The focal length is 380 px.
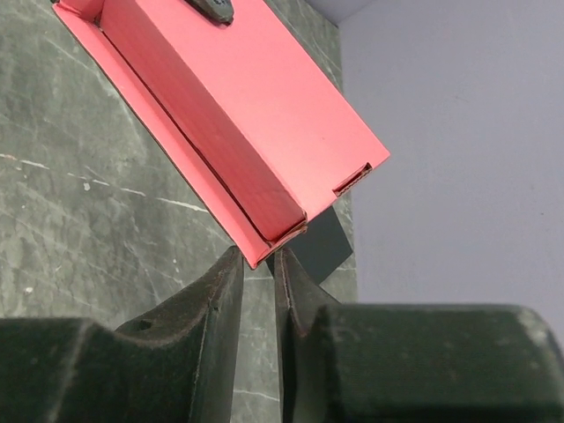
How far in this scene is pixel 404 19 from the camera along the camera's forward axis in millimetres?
734

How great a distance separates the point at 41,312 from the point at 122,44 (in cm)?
27.9

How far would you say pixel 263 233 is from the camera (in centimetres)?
15.4

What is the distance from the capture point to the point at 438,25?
675mm

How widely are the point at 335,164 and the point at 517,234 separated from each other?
449 mm

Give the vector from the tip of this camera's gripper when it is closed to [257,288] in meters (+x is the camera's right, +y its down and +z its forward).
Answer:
(-0.024, 0.084, 0.358)

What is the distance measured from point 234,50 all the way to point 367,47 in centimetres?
70.6

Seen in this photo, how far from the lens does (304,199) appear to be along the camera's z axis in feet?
0.47

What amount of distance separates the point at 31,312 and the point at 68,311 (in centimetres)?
3.0

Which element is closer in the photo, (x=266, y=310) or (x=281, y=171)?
(x=281, y=171)

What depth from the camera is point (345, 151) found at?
16.9 cm

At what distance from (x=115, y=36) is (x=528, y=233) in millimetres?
523

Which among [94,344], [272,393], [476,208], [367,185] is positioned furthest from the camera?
[367,185]

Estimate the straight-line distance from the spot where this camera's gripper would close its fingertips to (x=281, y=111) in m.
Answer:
0.06

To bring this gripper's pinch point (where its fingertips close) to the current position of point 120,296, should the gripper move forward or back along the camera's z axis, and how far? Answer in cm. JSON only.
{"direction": "forward", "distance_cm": 23.2}

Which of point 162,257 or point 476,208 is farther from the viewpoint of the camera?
point 476,208

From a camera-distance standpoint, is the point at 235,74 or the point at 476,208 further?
the point at 476,208

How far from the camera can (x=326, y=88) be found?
186 mm

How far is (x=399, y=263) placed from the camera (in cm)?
61.8

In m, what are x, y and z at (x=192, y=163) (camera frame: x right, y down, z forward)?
(-0.036, -0.019, 0.151)

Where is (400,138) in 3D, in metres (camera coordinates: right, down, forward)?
(0.207, -0.128, 0.674)

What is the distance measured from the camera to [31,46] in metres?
0.38

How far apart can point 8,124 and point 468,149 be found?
0.59 metres

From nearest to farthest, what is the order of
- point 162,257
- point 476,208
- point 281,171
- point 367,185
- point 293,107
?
point 281,171 → point 293,107 → point 162,257 → point 476,208 → point 367,185

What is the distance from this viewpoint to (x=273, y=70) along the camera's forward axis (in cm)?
17.0

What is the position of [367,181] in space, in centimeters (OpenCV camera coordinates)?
(15.5, -5.6, 70.4)

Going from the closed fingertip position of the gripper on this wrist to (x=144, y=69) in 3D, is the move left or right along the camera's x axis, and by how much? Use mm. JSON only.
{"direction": "left", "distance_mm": 47}
